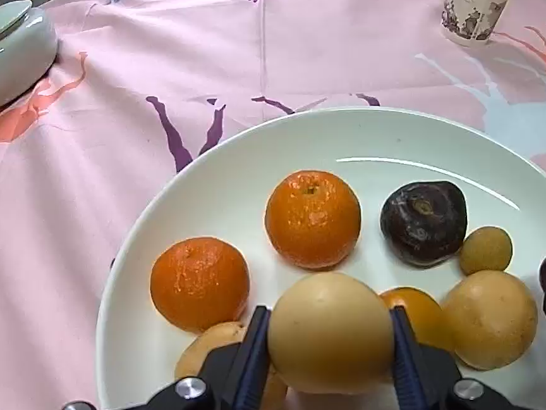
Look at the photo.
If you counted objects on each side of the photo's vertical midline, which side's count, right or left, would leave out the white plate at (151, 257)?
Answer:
right
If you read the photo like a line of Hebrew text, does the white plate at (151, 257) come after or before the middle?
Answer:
after
